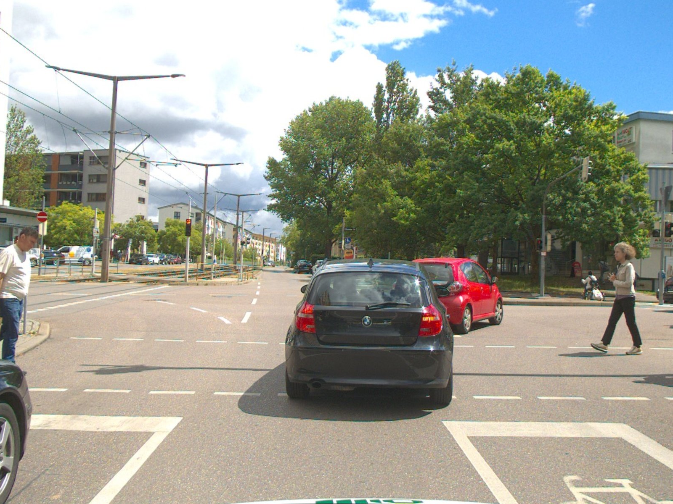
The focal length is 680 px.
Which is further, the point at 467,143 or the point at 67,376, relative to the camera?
the point at 467,143

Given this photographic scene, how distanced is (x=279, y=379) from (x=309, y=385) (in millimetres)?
1585

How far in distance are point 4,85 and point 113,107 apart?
81.1 feet

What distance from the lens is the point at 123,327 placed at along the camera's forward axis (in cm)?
1310

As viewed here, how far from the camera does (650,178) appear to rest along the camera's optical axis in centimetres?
4197

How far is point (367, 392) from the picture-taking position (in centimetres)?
677

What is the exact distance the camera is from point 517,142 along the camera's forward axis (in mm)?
37675

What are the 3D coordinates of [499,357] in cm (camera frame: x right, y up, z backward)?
(244, -150, -1017)

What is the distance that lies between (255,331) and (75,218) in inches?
2478

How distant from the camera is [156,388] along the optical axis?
24.6 ft

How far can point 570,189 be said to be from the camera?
35.0 metres

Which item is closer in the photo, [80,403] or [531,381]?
[80,403]

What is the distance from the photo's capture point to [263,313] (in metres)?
17.0

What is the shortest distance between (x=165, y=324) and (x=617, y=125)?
31435 millimetres

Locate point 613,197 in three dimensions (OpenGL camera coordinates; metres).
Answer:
(14.57, 2.72, -35.73)

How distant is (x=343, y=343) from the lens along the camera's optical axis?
6273 mm

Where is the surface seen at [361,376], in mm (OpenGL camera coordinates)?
(225, -1100, -6264)

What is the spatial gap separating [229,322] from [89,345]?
13.9ft

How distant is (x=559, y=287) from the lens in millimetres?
39502

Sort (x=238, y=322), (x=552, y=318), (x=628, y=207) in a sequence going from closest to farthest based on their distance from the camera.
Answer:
1. (x=238, y=322)
2. (x=552, y=318)
3. (x=628, y=207)

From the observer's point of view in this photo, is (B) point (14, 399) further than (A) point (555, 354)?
No

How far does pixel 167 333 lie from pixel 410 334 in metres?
7.09

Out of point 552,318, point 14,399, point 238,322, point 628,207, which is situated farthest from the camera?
point 628,207
